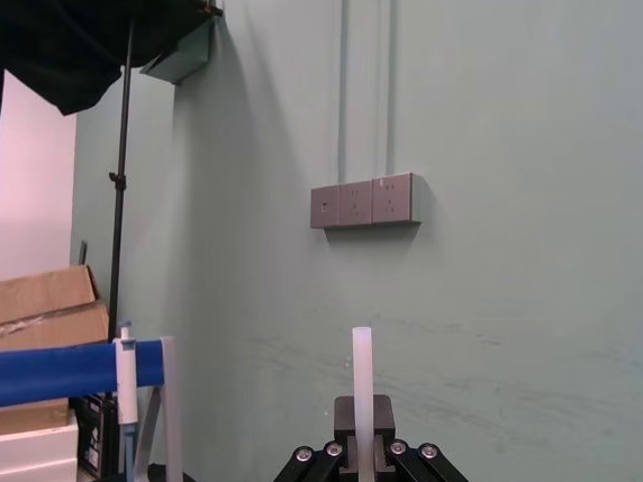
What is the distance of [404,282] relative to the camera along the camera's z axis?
0.816m

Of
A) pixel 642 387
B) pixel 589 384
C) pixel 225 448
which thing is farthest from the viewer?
pixel 225 448

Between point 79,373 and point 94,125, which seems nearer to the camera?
point 79,373

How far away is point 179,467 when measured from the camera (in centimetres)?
67.1

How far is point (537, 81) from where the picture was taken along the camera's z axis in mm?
663

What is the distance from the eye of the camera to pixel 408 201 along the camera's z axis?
773 mm

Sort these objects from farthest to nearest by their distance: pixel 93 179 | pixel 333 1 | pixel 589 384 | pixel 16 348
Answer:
pixel 93 179
pixel 16 348
pixel 333 1
pixel 589 384

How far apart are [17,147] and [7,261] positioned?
0.583 metres

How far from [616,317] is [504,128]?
0.325 meters

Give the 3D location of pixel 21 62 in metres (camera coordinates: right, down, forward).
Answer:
(-0.733, -0.438, 1.109)

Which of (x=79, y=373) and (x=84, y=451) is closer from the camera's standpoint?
(x=79, y=373)

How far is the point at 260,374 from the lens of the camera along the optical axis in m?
1.116

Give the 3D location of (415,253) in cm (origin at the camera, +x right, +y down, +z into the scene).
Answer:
(17.1, 2.3, 80.2)

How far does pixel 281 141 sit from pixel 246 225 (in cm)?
24.7

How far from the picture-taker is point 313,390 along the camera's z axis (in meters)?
0.971

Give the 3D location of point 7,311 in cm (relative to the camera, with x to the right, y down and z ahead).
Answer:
(-110.6, 25.0, 157.3)

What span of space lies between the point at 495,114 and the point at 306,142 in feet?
1.502

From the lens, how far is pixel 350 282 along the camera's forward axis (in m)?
0.913

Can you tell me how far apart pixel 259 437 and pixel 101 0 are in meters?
1.152

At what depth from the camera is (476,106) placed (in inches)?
28.89

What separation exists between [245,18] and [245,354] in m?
0.934

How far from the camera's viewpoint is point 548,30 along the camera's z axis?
65.7 cm

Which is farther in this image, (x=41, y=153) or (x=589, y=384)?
(x=41, y=153)
